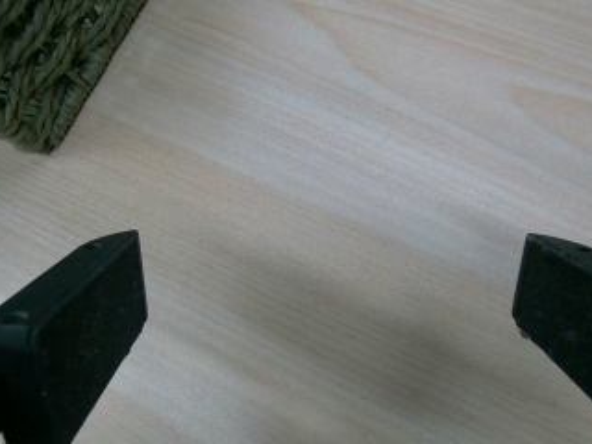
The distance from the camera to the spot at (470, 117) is 13.8 cm.
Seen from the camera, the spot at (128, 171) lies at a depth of 14.5 cm.
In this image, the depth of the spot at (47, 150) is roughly 14.4 cm.
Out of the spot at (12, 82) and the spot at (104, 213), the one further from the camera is the spot at (104, 213).
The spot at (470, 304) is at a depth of 12.5 cm.
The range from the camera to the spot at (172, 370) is 12.8 cm.
